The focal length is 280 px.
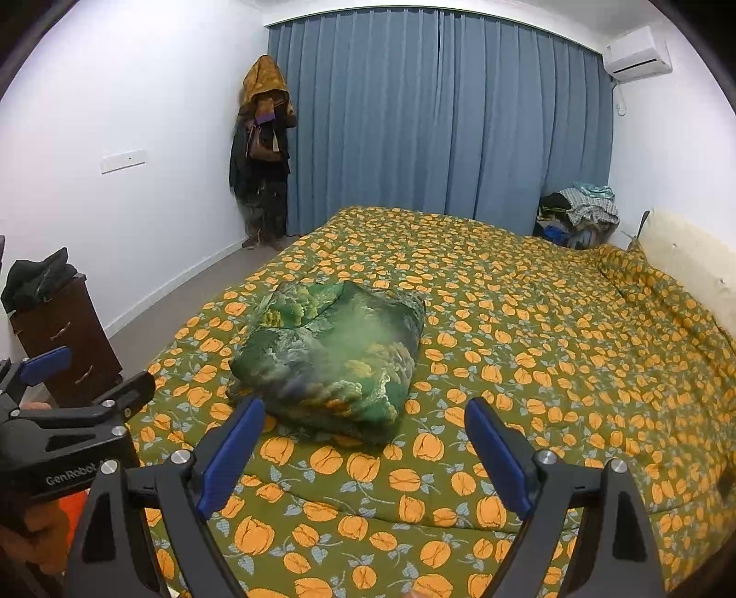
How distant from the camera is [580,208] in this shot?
162.1 centimetres

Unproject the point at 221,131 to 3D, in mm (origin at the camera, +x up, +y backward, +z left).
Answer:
(1464, -1680, 1112)

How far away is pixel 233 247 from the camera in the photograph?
2.30m

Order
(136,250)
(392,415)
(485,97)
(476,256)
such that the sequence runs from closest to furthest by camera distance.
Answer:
(392,415), (476,256), (136,250), (485,97)

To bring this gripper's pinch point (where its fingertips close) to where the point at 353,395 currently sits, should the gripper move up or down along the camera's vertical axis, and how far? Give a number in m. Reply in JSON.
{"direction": "down", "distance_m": 0.056}

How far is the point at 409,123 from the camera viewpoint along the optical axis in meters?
1.84

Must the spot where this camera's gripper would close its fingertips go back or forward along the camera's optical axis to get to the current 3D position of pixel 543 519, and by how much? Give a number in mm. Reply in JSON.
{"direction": "back", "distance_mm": 81}

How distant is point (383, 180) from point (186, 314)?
1801mm

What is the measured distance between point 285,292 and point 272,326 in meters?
0.07

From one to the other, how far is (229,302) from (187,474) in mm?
651

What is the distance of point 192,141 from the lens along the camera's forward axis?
145.9 centimetres

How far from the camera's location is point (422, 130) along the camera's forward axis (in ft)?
6.06

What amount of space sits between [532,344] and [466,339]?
183 mm

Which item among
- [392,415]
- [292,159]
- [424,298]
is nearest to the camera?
[392,415]

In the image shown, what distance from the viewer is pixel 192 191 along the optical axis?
1.64 metres

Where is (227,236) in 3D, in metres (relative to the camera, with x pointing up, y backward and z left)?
(0.704, -2.198, 1.167)

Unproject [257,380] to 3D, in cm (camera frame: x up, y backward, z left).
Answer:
(-7.9, -33.3, 13.1)

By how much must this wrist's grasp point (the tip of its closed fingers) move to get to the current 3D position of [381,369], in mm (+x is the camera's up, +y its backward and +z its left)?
(-30, -232, -24)

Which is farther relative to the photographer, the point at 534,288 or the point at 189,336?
the point at 534,288

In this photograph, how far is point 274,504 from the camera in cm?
26.8

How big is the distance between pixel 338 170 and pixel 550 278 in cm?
193.6

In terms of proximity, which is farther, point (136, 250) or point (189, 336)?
point (136, 250)

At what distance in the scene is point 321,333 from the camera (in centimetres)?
38.8

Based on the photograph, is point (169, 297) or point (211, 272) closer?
point (169, 297)

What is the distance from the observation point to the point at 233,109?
1681 millimetres

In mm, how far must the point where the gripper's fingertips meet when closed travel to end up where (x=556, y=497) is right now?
94

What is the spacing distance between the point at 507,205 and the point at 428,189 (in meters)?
0.66
